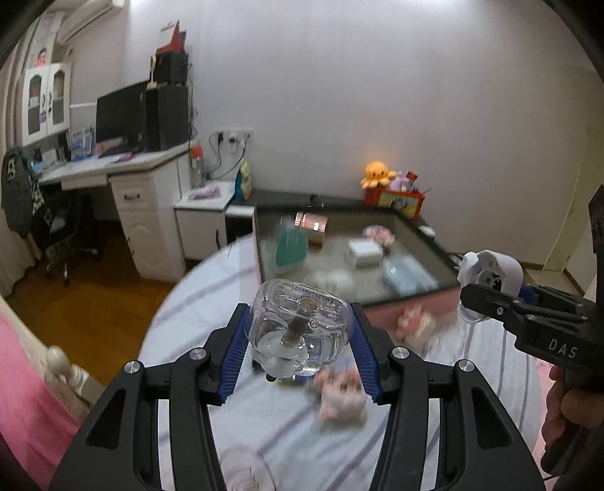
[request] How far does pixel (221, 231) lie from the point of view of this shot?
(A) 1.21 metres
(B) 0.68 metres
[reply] A
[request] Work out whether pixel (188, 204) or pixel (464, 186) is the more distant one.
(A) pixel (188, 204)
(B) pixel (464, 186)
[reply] B
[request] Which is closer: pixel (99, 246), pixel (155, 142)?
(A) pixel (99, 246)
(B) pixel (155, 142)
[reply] B
